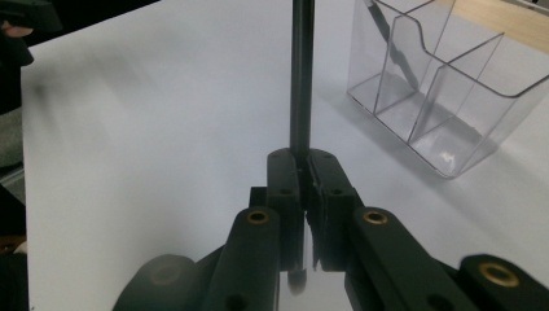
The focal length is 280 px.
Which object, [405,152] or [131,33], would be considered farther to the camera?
[131,33]

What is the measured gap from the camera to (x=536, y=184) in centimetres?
20.2

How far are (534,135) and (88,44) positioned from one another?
534 mm

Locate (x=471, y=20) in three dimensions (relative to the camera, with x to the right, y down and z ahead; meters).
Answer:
(0.137, -0.094, 0.194)

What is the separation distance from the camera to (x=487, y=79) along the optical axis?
0.636ft

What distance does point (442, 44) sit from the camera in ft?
0.723

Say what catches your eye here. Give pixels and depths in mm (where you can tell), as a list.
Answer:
- holder [447,91]: 174 mm
- pen [301,78]

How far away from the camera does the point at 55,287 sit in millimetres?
204

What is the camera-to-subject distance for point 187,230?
0.715 feet

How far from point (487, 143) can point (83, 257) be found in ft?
1.007

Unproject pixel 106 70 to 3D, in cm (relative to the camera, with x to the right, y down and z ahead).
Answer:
(-21.7, -10.9, 36.2)

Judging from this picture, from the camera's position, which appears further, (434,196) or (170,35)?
(170,35)

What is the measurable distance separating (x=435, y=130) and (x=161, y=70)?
30.5 centimetres

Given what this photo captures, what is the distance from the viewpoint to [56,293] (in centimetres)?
20.2

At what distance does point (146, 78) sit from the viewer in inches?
13.37

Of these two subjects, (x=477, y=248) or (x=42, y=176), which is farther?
(x=42, y=176)

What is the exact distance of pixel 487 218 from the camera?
0.634 ft

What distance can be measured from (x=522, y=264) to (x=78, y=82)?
47.1 centimetres
